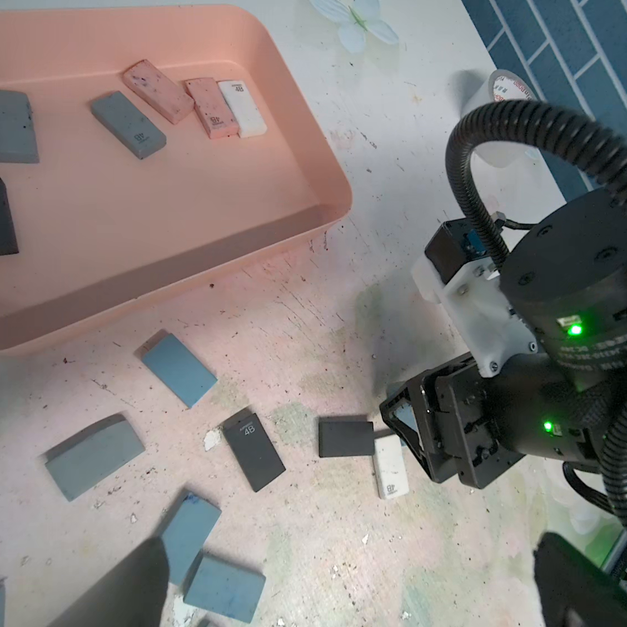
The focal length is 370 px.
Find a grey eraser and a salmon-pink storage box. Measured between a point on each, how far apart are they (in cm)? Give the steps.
Grey eraser: at (9, 134), depth ~ 24.2 cm
Salmon-pink storage box: at (124, 227), depth ~ 26.4 cm
Difference across the image ~ 8.0 cm
Depth difference = 26.4 - 24.2 = 2.2 cm
Total distance = sqrt(difference across the image**2 + depth difference**2) = sqrt(8.0**2 + 2.2**2) = 8.3 cm
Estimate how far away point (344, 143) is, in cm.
37.3
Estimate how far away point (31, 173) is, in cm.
24.8
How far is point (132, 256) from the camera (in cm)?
26.2
